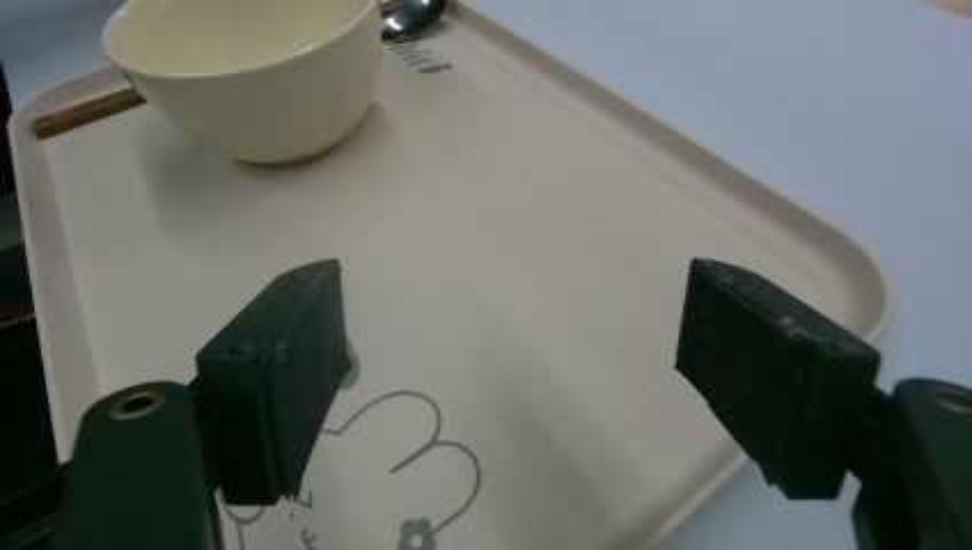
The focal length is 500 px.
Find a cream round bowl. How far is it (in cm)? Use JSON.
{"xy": [255, 69], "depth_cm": 18.7}
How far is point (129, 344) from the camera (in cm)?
19.3
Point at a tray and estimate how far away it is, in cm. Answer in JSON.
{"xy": [514, 207], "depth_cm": 22.3}
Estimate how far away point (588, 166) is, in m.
0.236
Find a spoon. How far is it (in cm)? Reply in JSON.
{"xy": [409, 24], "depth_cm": 31.7}
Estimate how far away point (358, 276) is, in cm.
20.5
